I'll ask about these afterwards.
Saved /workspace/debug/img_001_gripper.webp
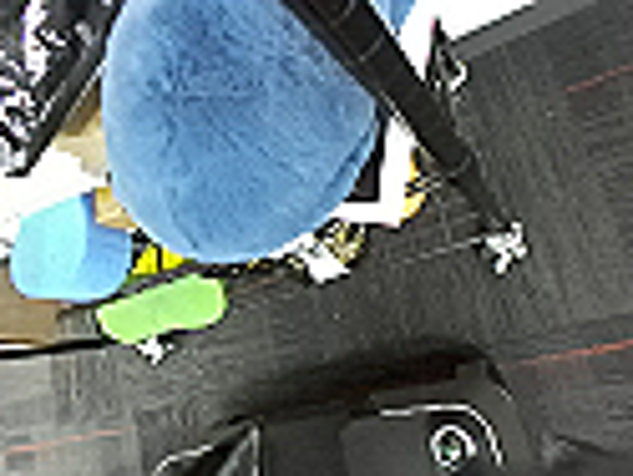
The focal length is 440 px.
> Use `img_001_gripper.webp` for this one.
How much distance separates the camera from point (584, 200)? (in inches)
30.9 inches
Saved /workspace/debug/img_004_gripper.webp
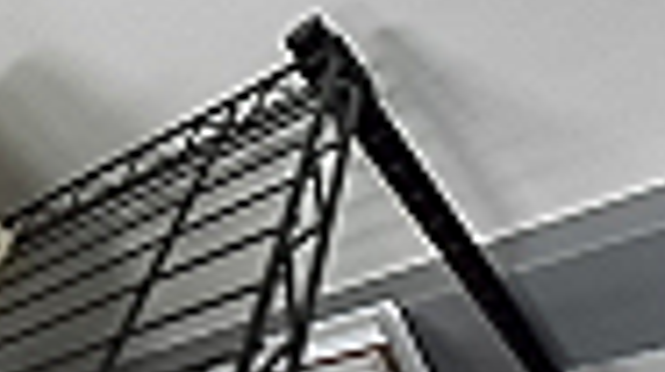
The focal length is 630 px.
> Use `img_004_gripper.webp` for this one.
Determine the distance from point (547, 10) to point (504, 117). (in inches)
3.1 inches
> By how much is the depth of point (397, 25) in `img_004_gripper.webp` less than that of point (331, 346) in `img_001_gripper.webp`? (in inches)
24.7 inches
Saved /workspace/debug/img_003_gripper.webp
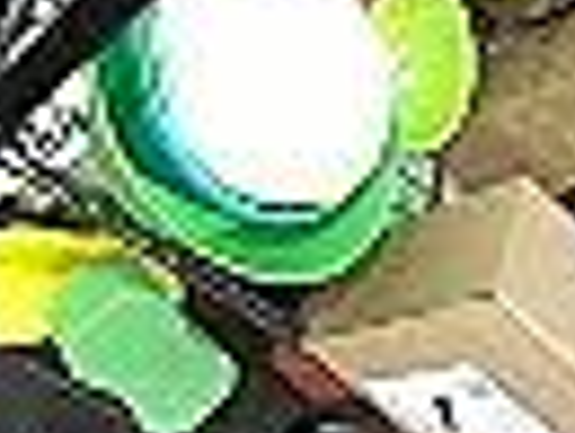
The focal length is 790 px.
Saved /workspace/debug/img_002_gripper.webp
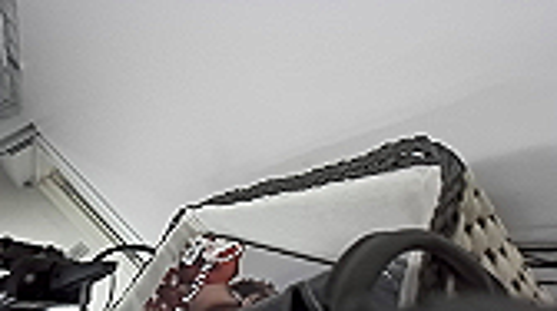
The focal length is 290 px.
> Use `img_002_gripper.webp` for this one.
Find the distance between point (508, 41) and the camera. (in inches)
8.4 inches
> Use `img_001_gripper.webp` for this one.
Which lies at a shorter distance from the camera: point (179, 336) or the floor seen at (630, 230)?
The floor seen at (630, 230)
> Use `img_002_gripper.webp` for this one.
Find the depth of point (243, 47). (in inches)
13.5 inches
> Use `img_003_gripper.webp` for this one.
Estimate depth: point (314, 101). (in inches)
17.1 inches
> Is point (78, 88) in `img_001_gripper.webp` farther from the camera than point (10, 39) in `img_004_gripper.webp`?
No
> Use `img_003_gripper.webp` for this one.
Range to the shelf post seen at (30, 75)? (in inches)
14.0 inches
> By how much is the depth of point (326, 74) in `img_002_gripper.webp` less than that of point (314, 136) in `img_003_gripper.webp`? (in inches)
5.0 inches
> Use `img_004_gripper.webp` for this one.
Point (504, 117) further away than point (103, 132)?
No
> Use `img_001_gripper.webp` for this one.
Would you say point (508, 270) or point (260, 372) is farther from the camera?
Point (260, 372)
